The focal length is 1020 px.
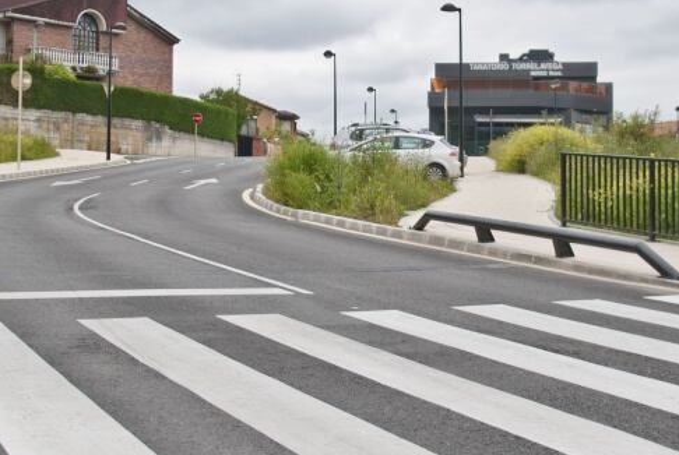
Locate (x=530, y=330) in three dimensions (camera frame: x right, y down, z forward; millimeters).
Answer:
(1458, 777, 7782)

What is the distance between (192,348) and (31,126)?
44.5 m

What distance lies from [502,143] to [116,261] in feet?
75.6

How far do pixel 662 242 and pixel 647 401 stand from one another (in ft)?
30.0

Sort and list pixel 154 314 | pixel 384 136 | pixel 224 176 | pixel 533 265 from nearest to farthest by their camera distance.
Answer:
pixel 154 314, pixel 533 265, pixel 384 136, pixel 224 176

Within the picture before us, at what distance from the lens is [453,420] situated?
518 cm

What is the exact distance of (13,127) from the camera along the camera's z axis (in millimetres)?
46600

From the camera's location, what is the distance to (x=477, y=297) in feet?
31.2

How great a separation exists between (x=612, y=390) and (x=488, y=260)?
23.2ft

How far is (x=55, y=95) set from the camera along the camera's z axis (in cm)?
5014

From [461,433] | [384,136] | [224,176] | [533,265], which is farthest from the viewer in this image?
[224,176]

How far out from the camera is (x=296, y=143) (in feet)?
75.4

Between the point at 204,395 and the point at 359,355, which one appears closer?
the point at 204,395

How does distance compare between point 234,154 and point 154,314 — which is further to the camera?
point 234,154

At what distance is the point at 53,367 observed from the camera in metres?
6.42

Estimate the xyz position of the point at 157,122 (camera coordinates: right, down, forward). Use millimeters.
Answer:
(-9978, -5833, 56070)

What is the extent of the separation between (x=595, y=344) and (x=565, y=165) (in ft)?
28.4

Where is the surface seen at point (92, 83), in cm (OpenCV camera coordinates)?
(-1277, -754, 5298)

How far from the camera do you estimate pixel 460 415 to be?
5.29m

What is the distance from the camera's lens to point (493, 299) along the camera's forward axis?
941 cm

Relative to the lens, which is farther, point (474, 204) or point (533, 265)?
point (474, 204)

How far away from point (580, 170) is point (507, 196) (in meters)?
5.53

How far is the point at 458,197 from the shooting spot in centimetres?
2244
